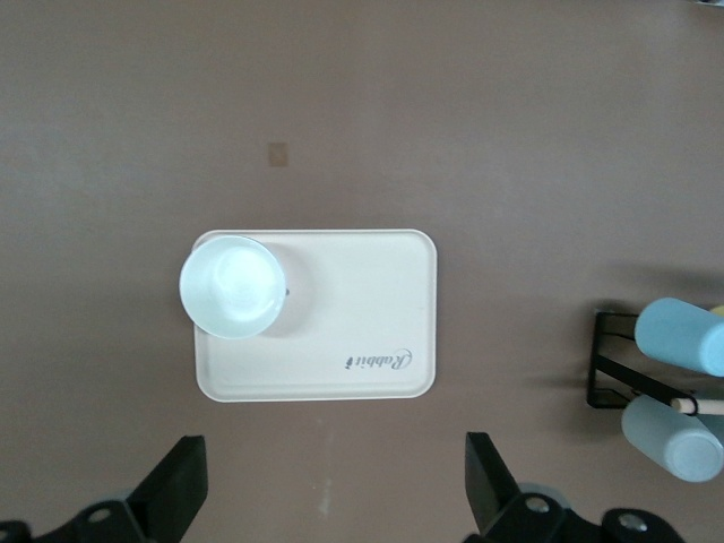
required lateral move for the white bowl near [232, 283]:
Left
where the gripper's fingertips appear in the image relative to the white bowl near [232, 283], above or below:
Below
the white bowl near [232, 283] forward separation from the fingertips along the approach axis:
38 cm
